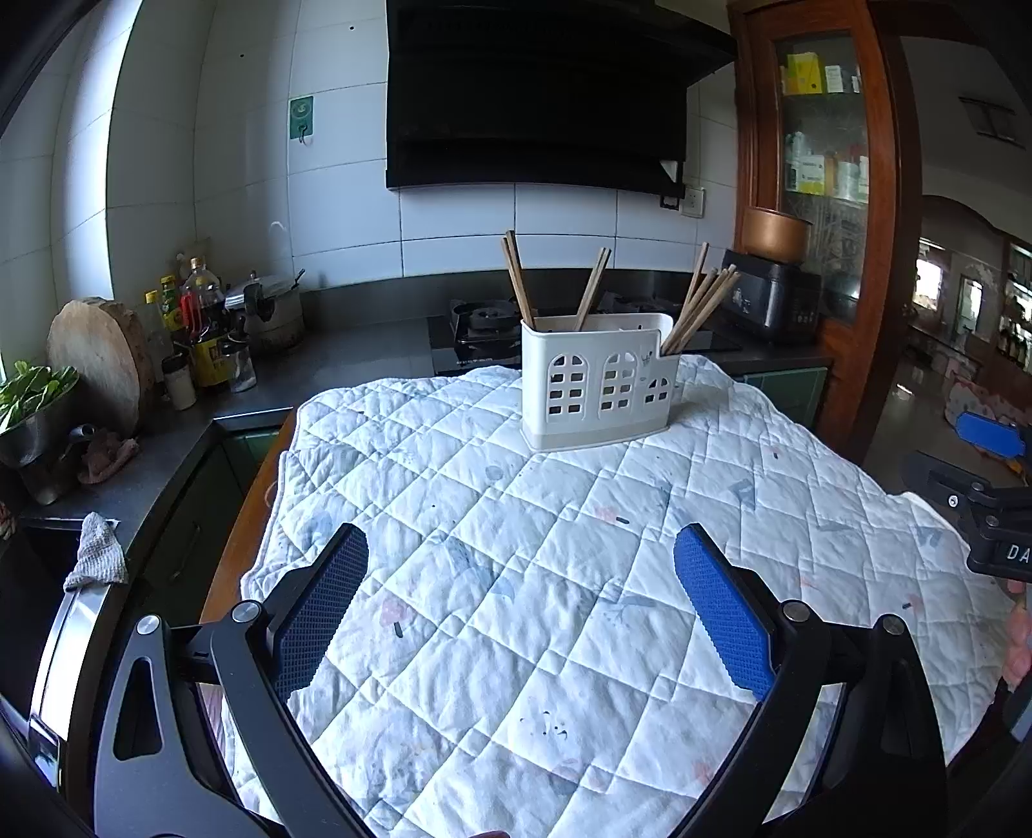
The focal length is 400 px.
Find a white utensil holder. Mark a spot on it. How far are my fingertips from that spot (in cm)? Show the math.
Where the fingertips would meet: at (520, 521), depth ~ 13.1 cm
White utensil holder: at (600, 385), depth ~ 43.7 cm
Ahead = object depth - fingertip depth = 43.7 - 13.1 = 30.6 cm
Right of the fingertips ~ 8.8 cm
Down from the fingertips ~ -7.0 cm
Total distance = sqrt(ahead**2 + right**2 + down**2) = sqrt(30.6**2 + 8.8**2 + (-7.0)**2) = 32.6 cm
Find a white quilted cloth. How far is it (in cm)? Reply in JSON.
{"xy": [549, 691], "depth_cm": 21.3}
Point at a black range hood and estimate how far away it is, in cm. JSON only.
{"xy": [500, 91], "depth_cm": 78.4}
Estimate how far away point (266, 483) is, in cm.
40.8
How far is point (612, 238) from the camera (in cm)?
115.4
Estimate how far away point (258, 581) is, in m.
0.26
